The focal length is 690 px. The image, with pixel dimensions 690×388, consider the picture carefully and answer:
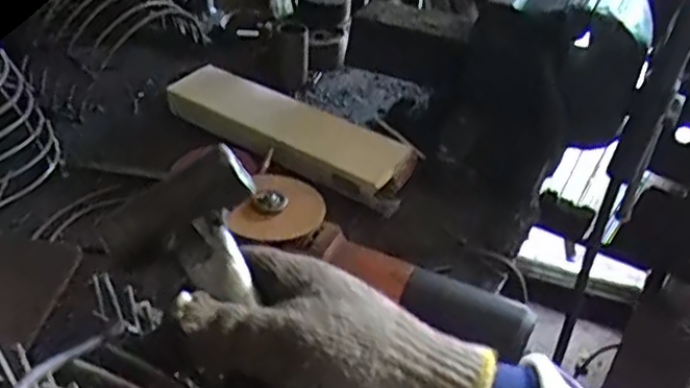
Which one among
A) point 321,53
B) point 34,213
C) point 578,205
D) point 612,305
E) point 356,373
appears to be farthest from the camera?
point 612,305

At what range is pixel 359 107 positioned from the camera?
894 mm

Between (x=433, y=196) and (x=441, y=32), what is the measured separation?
0.610 ft

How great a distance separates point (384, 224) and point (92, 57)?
402mm

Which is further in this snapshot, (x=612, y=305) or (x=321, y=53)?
(x=612, y=305)

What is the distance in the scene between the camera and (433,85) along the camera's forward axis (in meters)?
0.821

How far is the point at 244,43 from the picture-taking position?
3.353ft

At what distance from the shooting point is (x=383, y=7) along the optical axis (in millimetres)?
812

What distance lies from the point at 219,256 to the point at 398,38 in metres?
0.548

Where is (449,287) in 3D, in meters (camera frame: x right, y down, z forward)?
(0.085, 0.076, 0.560)

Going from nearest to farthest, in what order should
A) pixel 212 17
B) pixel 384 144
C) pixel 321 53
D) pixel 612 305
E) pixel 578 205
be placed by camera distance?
pixel 384 144
pixel 321 53
pixel 212 17
pixel 578 205
pixel 612 305

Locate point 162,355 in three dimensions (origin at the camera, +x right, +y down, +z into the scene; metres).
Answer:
(-0.083, 0.073, 0.313)

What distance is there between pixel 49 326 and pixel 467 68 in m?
0.500

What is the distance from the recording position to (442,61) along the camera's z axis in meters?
0.787

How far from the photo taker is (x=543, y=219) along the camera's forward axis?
62.64 inches

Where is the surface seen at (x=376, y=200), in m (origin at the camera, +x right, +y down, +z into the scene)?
(0.033, 0.007, 0.706)

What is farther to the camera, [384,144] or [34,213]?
[384,144]

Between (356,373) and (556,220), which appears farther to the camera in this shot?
(556,220)

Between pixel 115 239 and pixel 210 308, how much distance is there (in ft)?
0.197

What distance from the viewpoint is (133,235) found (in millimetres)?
311

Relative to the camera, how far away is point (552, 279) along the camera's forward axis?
184.7 centimetres

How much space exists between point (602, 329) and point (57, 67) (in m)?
1.473

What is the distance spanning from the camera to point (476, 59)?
0.758m
